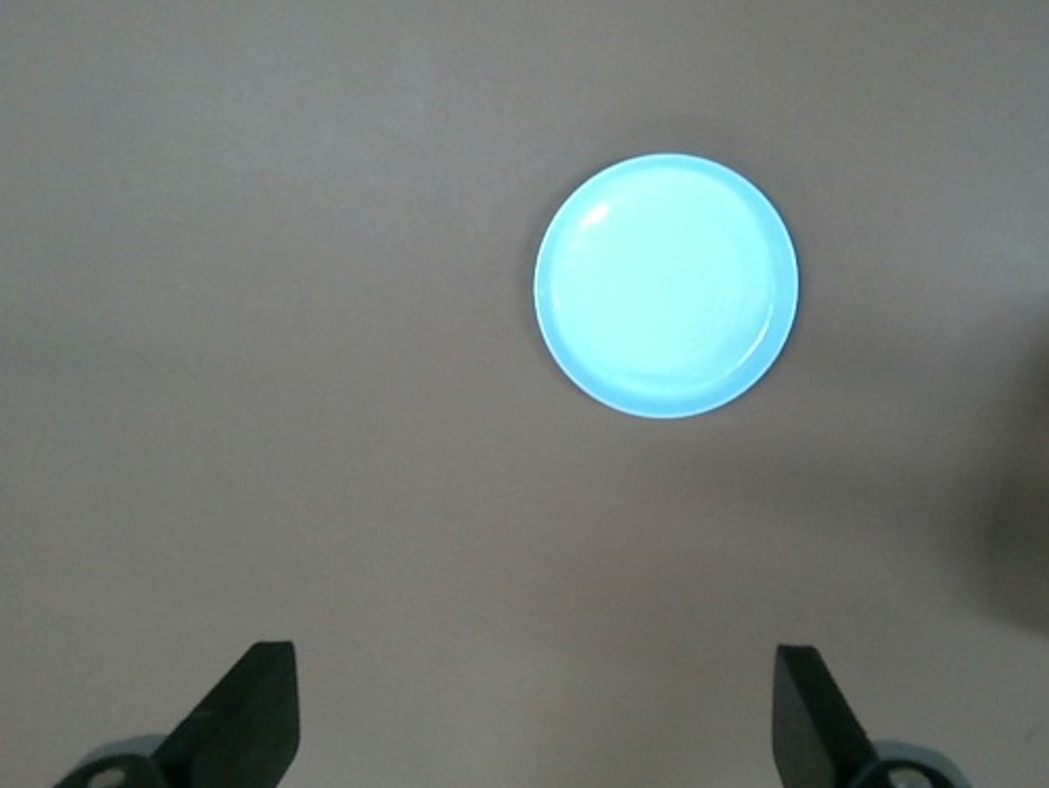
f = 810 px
the pale blue plate at column 665, row 291 distance from lens:
58.5 cm
the pale blue plate at column 665, row 291 width, estimated:
18.6 cm
